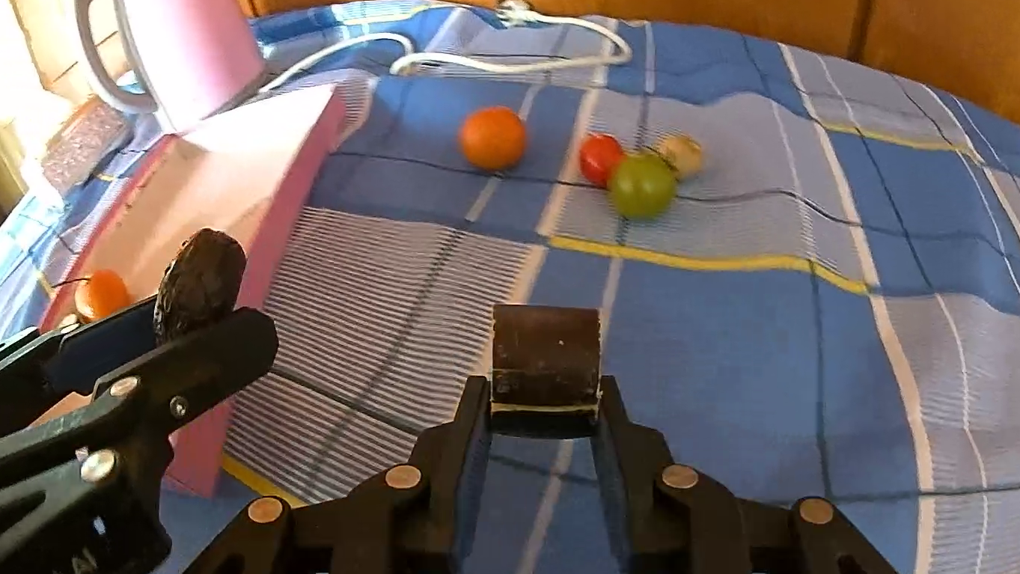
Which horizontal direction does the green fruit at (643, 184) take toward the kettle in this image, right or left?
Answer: left
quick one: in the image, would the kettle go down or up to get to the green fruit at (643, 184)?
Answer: down
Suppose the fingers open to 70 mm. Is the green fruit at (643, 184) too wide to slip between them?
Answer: no
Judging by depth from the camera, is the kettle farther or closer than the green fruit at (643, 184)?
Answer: farther
